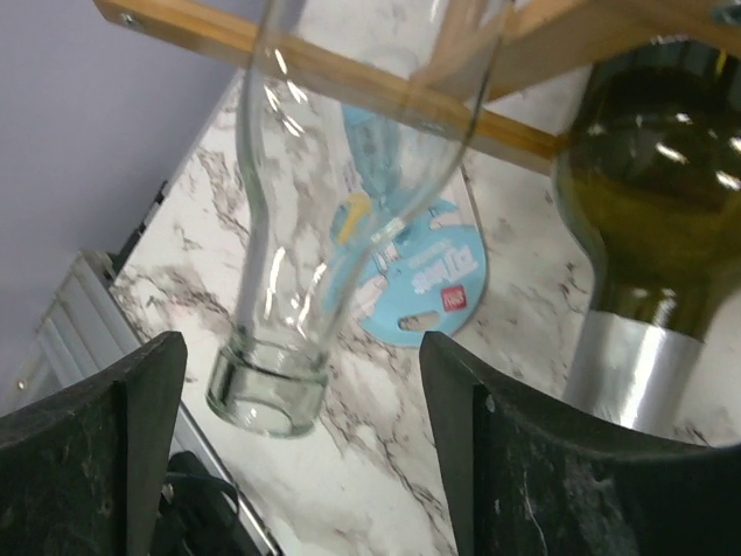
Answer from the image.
(1) From the wrist camera, does the bottle at (685,169) show up left or right of the gripper?
Solution: Right
(2) Along the approach direction, how far must the gripper still advance to reach the bottle at (685,169)?
Solution: About 17 millimetres
